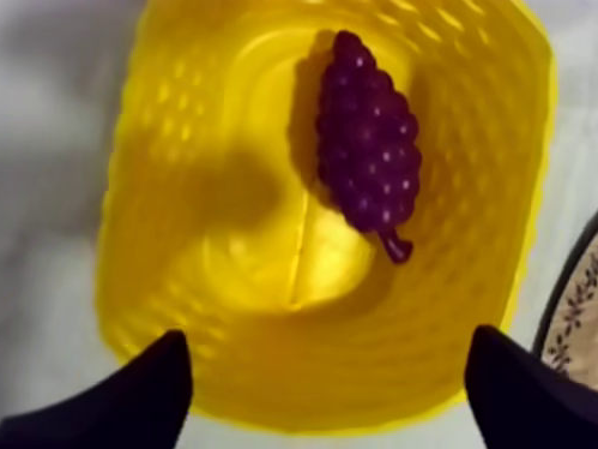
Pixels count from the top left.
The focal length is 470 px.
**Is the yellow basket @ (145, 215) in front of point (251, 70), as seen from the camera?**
Yes

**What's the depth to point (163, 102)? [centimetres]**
20.2 centimetres

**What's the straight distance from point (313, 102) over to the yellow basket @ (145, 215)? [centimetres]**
12.8 centimetres

